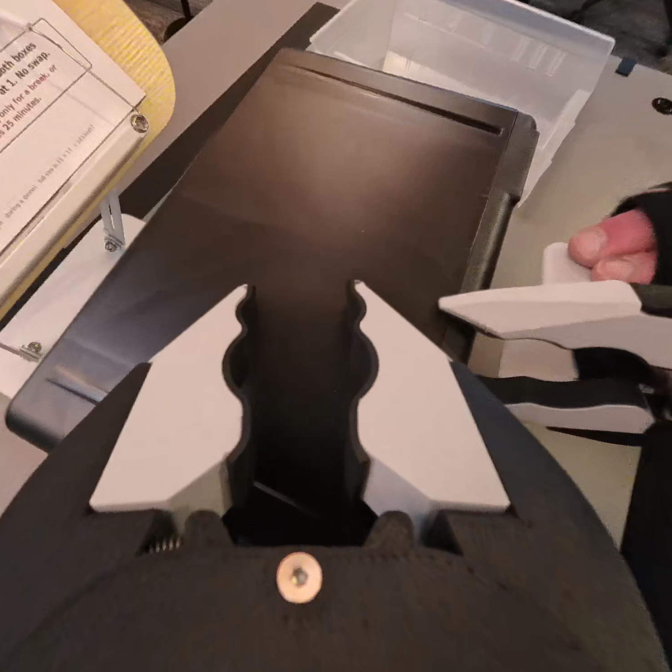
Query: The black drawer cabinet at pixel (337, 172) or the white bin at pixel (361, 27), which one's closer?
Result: black drawer cabinet
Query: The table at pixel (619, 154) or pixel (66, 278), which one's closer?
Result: pixel (66, 278)
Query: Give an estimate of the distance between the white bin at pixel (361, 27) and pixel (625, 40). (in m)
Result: 2.090
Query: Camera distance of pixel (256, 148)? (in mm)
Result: 186
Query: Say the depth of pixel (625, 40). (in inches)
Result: 70.3
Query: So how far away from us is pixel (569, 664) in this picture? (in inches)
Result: 1.8
